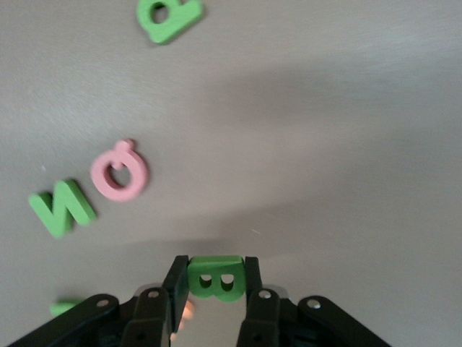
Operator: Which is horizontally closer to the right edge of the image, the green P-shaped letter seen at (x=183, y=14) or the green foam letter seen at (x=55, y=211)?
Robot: The green P-shaped letter.
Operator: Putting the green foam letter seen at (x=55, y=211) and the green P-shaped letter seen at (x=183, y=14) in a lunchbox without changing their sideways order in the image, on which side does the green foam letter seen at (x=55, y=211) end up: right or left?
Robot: Left.
